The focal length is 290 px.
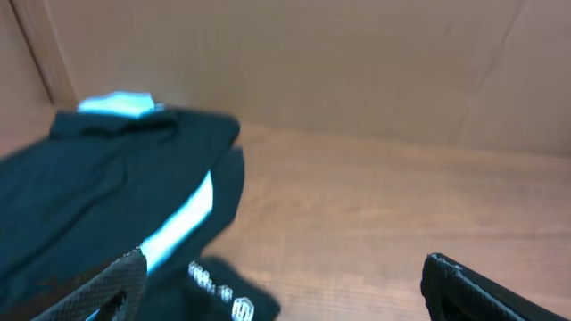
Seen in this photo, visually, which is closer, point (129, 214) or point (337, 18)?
point (129, 214)

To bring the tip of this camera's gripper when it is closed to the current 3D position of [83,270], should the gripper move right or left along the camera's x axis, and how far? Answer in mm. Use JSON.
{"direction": "left", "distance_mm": 180}

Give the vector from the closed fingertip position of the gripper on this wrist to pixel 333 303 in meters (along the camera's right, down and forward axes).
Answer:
(0.045, 0.100, 0.177)

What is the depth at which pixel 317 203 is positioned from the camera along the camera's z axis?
1.327ft

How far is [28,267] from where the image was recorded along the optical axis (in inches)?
9.74

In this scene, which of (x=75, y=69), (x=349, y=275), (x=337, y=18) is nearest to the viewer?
(x=349, y=275)

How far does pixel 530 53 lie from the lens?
0.516 meters

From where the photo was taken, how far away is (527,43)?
0.507 m

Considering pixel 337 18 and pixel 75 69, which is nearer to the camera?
pixel 337 18

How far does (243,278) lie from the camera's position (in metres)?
0.269

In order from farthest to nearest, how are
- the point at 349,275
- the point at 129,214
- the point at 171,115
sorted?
the point at 171,115
the point at 129,214
the point at 349,275

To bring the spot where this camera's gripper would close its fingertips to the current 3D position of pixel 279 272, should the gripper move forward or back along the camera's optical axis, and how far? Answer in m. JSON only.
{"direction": "forward", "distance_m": 0.203}

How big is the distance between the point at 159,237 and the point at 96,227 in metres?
0.069

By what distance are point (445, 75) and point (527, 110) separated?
7.76 inches

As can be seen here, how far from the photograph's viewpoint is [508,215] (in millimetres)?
419

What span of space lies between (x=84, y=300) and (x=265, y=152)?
0.455 m

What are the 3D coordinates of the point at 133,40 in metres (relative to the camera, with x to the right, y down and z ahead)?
(-0.285, -0.225, 0.534)

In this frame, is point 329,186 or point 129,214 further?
point 329,186

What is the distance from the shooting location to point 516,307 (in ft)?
0.200

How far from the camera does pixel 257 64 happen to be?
0.545m

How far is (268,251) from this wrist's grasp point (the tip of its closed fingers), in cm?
23.7

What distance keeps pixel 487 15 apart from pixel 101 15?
26.49 inches

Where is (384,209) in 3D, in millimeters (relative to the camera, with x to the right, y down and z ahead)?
(137, 68, 406)

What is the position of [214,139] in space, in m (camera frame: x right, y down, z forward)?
(-0.123, -0.037, 0.492)

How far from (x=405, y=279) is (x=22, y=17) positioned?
75.4 cm

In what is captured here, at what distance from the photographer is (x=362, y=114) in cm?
59.2

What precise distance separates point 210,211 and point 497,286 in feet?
1.032
